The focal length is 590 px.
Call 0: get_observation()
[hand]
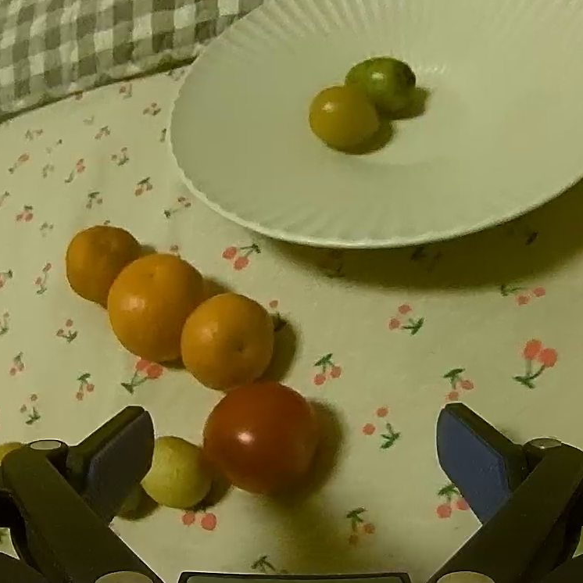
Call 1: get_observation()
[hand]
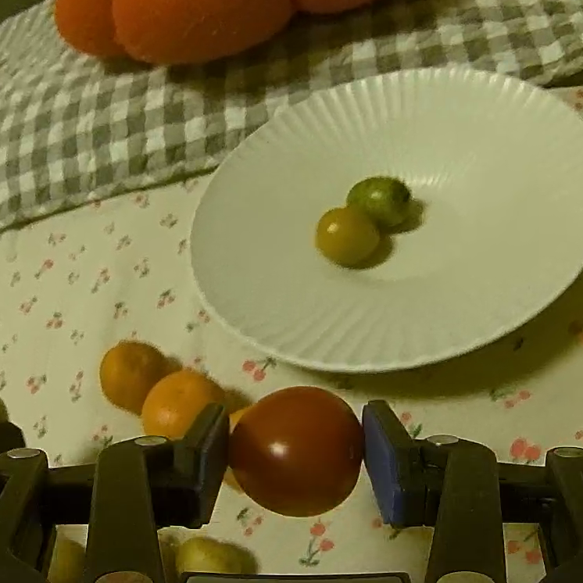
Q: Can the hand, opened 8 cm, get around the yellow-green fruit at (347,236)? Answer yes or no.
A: yes
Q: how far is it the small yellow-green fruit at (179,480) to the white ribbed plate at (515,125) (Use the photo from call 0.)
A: 19.9 cm
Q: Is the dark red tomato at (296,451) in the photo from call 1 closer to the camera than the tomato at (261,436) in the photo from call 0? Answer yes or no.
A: yes
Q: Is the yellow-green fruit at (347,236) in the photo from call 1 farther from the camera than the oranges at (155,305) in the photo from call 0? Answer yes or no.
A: yes
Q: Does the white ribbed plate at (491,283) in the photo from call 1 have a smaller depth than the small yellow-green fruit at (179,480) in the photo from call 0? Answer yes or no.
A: no
